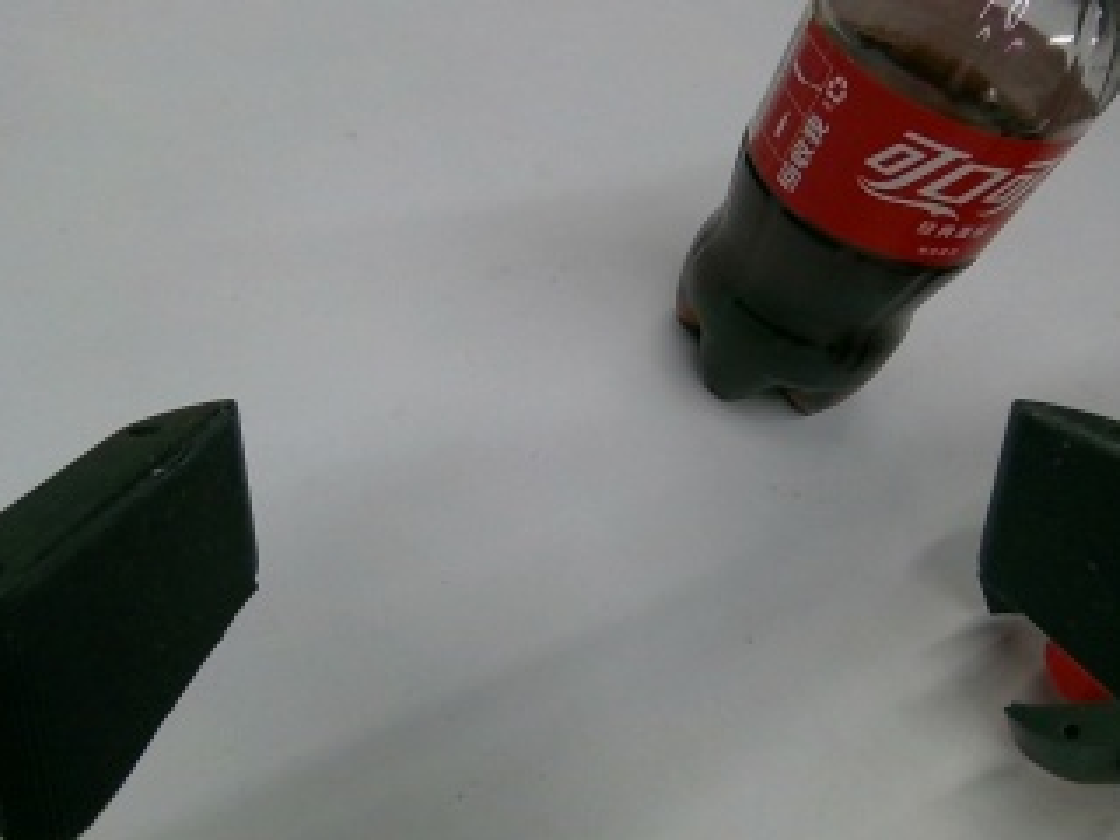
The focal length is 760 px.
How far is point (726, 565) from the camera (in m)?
0.190
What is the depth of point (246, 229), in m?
0.219
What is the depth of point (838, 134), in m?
0.151
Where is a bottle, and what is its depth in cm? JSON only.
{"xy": [936, 96], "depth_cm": 13.7}
